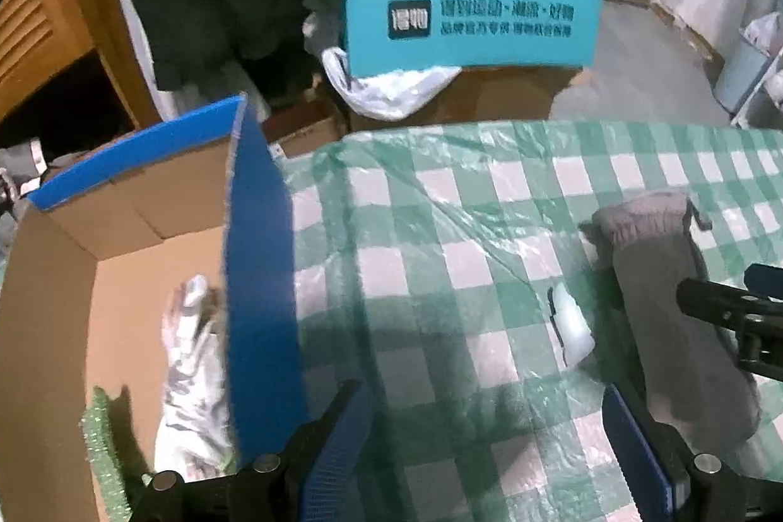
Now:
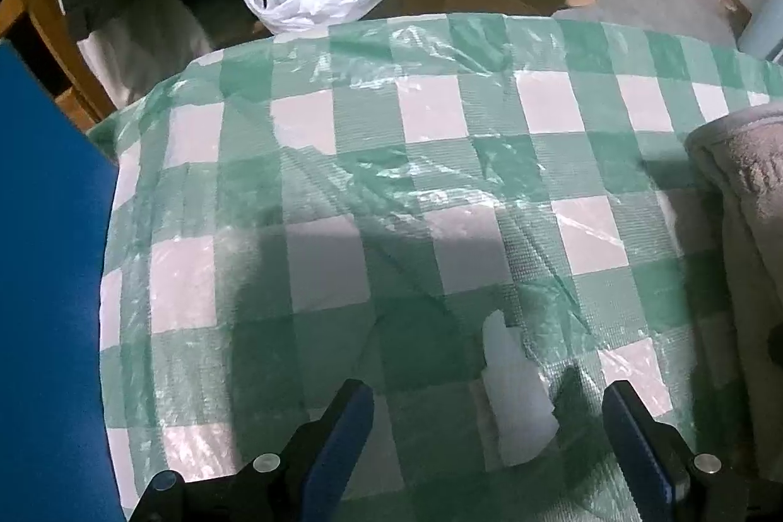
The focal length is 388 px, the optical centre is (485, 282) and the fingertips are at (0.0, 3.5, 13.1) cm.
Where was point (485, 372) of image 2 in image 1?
[555, 315]
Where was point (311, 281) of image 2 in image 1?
[459, 272]
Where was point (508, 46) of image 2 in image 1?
[548, 142]
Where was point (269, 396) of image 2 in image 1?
[444, 331]
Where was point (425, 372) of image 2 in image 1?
[524, 318]
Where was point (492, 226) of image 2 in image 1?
[549, 246]
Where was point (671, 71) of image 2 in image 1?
[643, 148]
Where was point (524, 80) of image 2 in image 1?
[558, 163]
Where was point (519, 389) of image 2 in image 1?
[575, 319]
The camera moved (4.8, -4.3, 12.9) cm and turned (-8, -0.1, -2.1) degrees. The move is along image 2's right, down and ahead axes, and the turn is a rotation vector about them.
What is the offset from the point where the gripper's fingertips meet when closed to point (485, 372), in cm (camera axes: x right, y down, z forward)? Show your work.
Match in image 1: (555, 315)
Lens distortion: small
Corrected for the turn = (555, 315) rotated by (8, 0.1, 2.1) degrees = (555, 263)
Disparity in y = 263 − 372 = -109 px
Pixels from centre = 263 − 282 = -19 px
Depth = (focal length × move down − pixels from centre × move ahead) ÷ disparity = (388 × (-4.3) − (-19) × 12.9) ÷ (-109) = (-1668.4 − (-245.1)) ÷ (-109) = -1423.3 ÷ (-109) = 13.1 cm
Right of the camera = (x − centre x) × depth ÷ focal length = (485 − 485) × 13.1 ÷ 388 = 0.0 cm
Down from the camera = (y − centre y) × depth ÷ focal length = (372 − 282) × 13.1 ÷ 388 = 3.0 cm
From the fingertips = (right, down, depth) − fingertips = (0.0, 3.0, 13.1) − (0.0, 3.5, 13.1) = (0.0, -0.5, 0.0) cm
Would the fingertips close on that exact spot? yes
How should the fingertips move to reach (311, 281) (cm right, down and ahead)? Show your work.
Match in image 1: (459, 272)
Lens distortion: too large to triangulate
Estimated depth ≈ 13.1 cm
Right of the camera ≈ -6.3 cm
Down from the camera ≈ 0.0 cm
From the fingertips = (right, down, depth) − fingertips = (-6.3, 0.0, 13.1) − (0.0, 3.5, 13.1) = (-6.3, -3.5, 0.0) cm
Would the fingertips close on that exact spot? no
